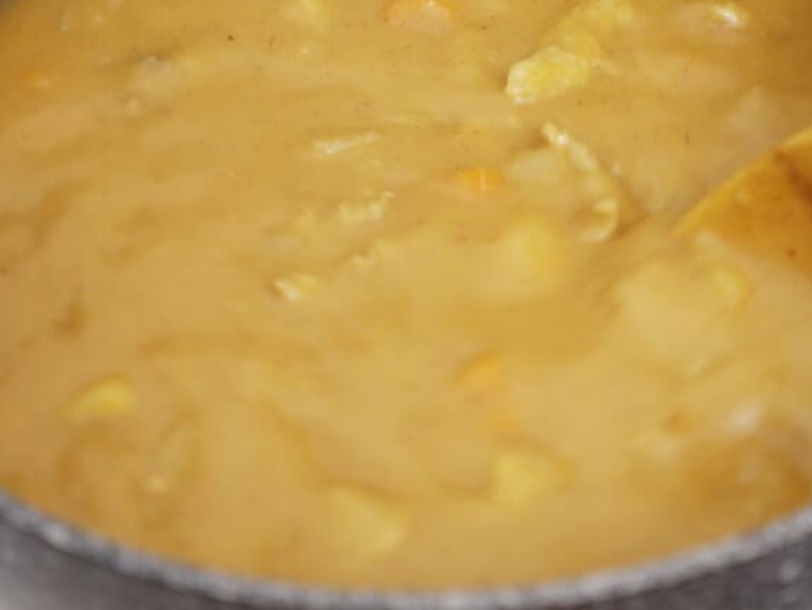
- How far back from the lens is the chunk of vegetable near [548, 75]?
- Around 46.4 cm.
